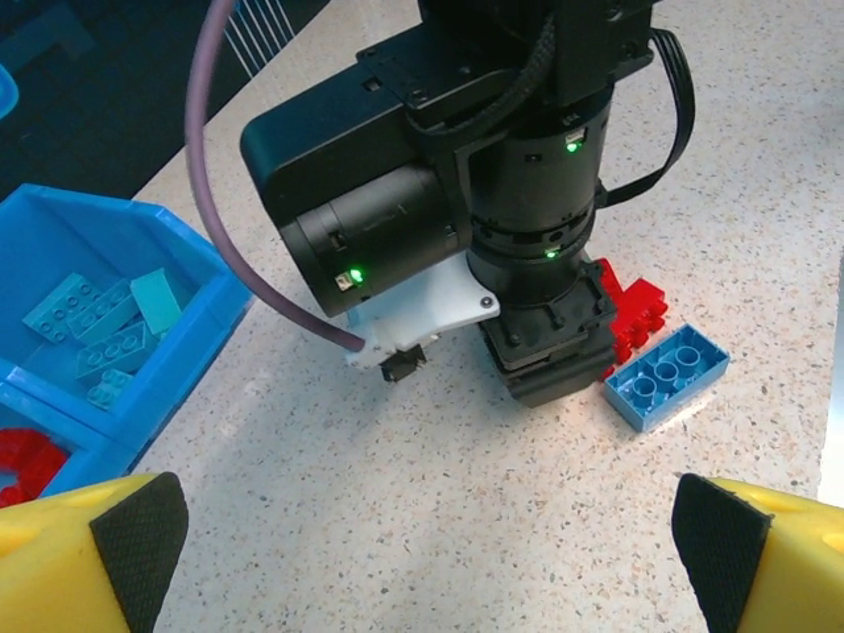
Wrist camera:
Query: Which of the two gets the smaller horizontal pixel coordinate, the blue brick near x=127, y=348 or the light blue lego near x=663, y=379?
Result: the blue brick
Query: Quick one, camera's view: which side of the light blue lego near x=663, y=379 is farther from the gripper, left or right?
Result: right
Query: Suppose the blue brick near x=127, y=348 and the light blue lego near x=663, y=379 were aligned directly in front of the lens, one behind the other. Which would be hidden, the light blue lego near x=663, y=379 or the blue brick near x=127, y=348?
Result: the blue brick
